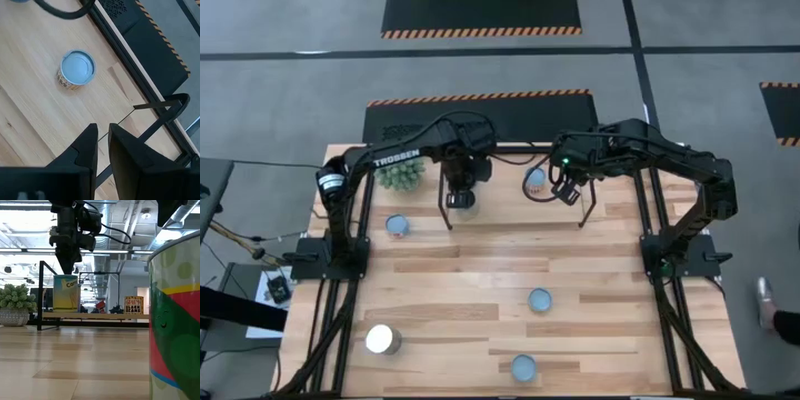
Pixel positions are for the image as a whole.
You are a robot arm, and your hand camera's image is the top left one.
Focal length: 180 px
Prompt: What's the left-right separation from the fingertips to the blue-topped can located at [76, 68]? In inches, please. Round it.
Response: Something like 1 inch left.

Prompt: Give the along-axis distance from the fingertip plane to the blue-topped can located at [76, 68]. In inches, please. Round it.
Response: About 9 inches along the axis.

